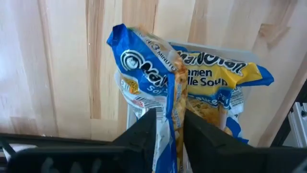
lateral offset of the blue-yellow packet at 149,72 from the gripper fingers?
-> 1.3 cm left
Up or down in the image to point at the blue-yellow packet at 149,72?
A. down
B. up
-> B
